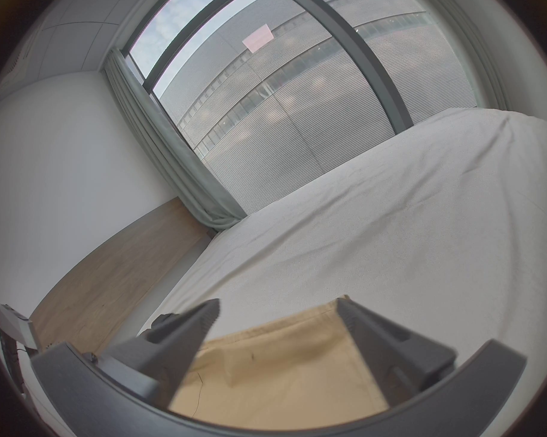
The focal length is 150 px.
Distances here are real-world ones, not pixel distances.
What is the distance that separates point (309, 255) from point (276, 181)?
0.874 meters

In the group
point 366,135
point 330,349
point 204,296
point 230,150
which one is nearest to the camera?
point 330,349

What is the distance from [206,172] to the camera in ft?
3.616

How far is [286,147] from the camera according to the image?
101.0 cm

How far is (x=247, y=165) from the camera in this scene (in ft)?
3.677

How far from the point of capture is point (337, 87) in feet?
2.490

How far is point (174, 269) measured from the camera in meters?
0.891

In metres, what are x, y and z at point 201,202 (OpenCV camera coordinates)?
(-0.555, -0.122, 1.134)

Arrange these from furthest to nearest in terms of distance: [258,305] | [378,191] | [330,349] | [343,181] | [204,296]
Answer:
[343,181] → [204,296] → [378,191] → [258,305] → [330,349]

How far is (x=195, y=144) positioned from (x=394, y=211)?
138.3cm

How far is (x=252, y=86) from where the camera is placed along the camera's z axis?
88.1 centimetres

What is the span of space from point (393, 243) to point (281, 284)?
22.8 centimetres

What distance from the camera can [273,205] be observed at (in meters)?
0.982

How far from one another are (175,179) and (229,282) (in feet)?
3.282

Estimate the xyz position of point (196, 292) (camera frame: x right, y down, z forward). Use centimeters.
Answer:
(-30.0, 28.5, 52.9)

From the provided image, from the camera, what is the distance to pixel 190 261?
1.013m

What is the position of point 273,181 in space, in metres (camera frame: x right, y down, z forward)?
(-0.002, -0.272, 1.137)

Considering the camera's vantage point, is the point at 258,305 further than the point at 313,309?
Yes

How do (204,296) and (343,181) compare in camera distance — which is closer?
(204,296)

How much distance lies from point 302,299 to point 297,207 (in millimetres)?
469

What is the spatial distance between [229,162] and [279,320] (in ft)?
3.757

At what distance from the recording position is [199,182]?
1.083 m
